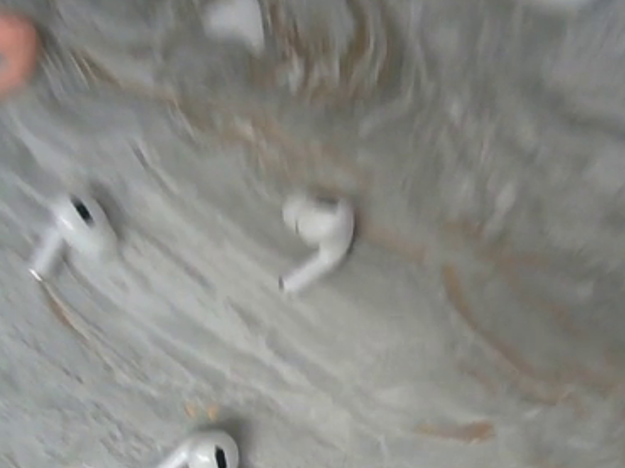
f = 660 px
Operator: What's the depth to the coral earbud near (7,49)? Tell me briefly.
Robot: Its depth is about 235 millimeters.
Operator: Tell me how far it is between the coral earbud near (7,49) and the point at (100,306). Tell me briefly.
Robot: Around 90 millimeters, point to point.
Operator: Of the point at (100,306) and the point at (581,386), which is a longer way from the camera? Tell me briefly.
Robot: Looks like the point at (100,306).
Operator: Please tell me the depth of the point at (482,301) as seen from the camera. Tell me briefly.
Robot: The depth is 193 millimeters.
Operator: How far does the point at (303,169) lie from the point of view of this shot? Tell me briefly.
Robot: Its depth is about 213 millimeters.
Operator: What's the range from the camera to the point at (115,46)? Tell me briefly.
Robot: It's 236 millimeters away.
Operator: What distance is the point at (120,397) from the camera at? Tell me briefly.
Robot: Approximately 218 millimeters.
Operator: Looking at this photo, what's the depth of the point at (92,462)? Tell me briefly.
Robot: 218 millimeters, roughly.
